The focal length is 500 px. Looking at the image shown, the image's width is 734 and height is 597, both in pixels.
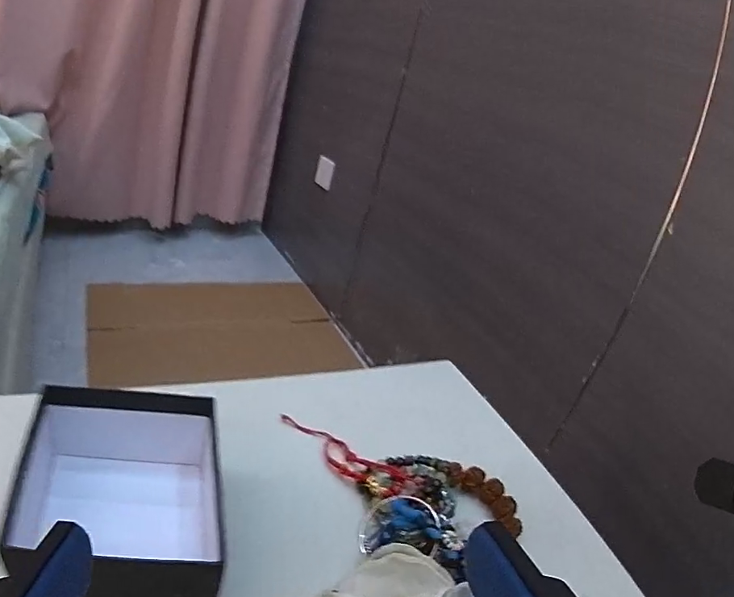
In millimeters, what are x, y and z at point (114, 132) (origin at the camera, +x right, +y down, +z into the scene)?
(-775, -569, 1397)

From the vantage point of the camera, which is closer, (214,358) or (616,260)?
(616,260)

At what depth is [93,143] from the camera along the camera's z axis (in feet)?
4.480

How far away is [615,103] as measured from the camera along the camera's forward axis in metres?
0.687

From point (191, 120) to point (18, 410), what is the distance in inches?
56.02

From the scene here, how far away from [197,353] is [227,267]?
19.98 inches

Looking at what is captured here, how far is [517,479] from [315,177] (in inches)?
51.64

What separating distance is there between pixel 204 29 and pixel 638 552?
1.712m

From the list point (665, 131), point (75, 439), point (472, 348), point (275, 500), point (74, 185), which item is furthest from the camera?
point (74, 185)

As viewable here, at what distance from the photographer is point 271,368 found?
1.161 meters

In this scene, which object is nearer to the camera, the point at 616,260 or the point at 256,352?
the point at 616,260

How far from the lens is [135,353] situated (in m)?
1.063

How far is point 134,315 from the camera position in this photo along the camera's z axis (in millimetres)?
1198

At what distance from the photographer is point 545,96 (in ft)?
2.650

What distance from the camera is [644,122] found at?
64.7 centimetres

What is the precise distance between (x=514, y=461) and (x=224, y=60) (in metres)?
1.518

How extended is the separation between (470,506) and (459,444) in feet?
0.212

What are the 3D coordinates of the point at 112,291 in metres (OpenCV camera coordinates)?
(-0.707, -0.038, 1.268)

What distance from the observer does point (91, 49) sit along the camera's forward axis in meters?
1.246

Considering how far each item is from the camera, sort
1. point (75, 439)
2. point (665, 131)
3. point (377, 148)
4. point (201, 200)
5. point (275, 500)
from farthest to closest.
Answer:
point (201, 200) → point (377, 148) → point (665, 131) → point (275, 500) → point (75, 439)

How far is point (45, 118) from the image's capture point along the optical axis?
1260 mm

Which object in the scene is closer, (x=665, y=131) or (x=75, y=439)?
(x=75, y=439)

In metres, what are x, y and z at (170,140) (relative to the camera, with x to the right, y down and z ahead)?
(-0.611, -0.537, 1.479)
